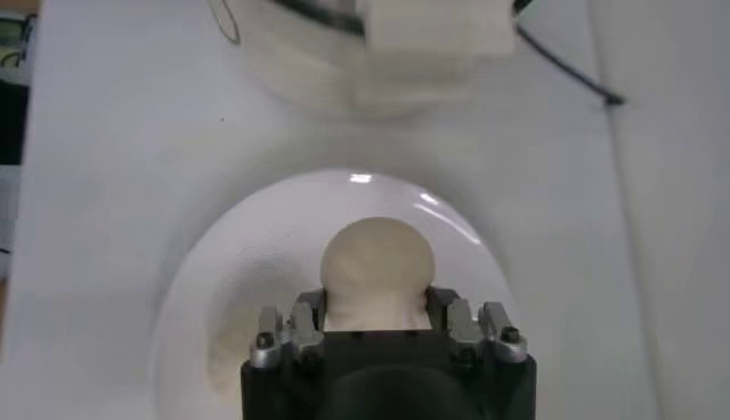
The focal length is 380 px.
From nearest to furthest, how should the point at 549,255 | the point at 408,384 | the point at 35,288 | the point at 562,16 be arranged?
the point at 408,384 → the point at 35,288 → the point at 549,255 → the point at 562,16

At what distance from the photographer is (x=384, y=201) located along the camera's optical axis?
333mm

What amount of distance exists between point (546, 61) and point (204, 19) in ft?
1.164

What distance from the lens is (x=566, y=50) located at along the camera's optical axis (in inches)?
16.39

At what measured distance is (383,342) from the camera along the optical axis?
0.158m

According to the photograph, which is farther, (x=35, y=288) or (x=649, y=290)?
(x=649, y=290)

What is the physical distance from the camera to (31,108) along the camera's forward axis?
1.001ft

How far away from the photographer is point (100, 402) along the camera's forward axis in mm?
278

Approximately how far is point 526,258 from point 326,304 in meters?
0.229

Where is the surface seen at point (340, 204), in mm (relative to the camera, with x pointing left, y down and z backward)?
(24, -10, -327)

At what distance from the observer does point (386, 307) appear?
20.8cm

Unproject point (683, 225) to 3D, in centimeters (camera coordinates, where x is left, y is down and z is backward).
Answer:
(-31.3, 0.9, -36.8)

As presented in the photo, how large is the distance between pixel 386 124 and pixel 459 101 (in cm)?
8.3

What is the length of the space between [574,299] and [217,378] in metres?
0.326

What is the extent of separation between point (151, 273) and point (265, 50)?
0.697 ft

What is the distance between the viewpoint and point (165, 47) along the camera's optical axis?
33.5cm

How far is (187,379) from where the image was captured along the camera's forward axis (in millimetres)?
283

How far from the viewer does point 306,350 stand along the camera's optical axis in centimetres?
14.5

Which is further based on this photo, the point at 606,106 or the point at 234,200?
the point at 606,106

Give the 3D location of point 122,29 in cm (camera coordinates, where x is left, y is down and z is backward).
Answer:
(21.8, -16.7, -33.1)

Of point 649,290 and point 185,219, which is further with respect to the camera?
point 649,290

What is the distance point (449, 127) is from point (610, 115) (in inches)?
7.42

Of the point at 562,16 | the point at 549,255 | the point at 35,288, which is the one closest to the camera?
the point at 35,288
